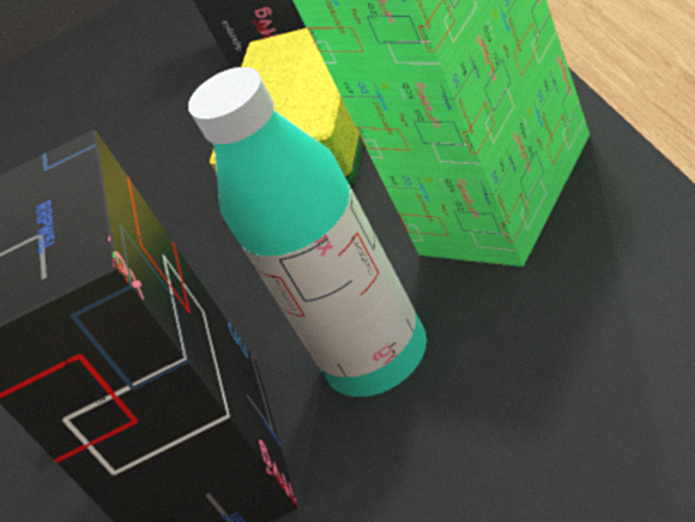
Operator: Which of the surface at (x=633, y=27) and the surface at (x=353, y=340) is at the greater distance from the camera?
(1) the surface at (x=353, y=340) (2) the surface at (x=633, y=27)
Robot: (2)
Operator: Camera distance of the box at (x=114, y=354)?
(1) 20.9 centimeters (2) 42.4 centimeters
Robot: (2)
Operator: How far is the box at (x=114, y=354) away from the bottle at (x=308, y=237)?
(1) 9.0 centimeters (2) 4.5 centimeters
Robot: (1)
